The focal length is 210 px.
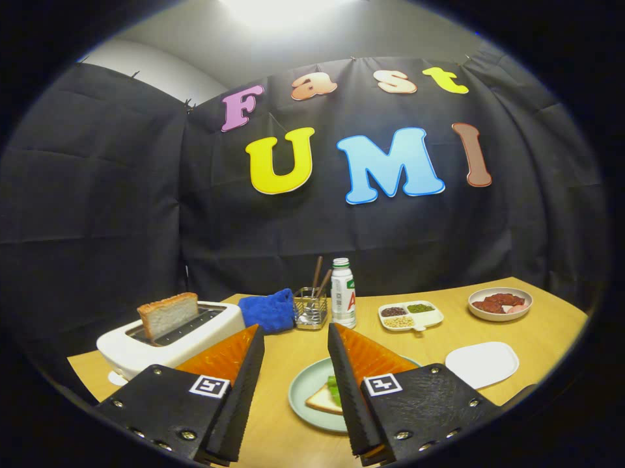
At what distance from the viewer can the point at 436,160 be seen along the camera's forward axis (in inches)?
24.53

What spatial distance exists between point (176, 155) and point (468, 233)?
4.684ft

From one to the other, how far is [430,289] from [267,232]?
2.244 ft

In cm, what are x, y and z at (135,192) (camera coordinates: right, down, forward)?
(-78.4, -22.4, 66.7)

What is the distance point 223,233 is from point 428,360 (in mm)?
907

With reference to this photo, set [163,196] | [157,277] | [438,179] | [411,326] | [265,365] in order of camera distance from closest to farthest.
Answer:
1. [265,365]
2. [411,326]
3. [438,179]
4. [157,277]
5. [163,196]

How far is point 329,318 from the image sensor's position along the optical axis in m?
0.561

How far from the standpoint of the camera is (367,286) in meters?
0.727

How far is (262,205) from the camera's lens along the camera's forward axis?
82.9 cm

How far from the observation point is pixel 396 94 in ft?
2.138

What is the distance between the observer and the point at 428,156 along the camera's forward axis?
0.630 meters

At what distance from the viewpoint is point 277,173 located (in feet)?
2.651

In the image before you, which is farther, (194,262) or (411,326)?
(194,262)

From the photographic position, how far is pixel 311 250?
780mm

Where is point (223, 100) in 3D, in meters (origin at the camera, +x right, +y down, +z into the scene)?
(-0.490, -0.890, 0.877)

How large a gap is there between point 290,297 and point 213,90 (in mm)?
1572

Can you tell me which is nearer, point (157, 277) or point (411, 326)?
point (411, 326)

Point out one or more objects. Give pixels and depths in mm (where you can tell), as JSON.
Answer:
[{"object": "divided dish", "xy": [410, 315], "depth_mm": 473}, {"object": "pale green plate", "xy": [303, 390], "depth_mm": 234}, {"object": "empty white tray", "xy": [482, 364]}, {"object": "bottle", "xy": [342, 292], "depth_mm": 470}, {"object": "white toaster", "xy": [137, 348]}, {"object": "blue cloth", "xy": [268, 311], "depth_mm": 510}]
